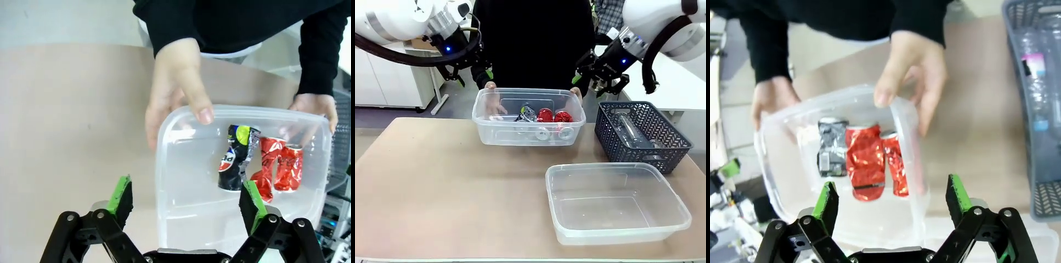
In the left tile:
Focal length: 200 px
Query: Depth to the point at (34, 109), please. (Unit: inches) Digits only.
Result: 13.0
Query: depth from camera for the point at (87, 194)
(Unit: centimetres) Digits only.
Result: 37.3
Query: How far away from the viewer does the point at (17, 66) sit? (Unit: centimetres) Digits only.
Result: 30.7
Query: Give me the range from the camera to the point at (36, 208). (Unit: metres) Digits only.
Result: 0.336
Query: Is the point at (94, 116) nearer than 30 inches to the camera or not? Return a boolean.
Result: true
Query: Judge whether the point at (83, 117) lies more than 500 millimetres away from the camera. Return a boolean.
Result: false
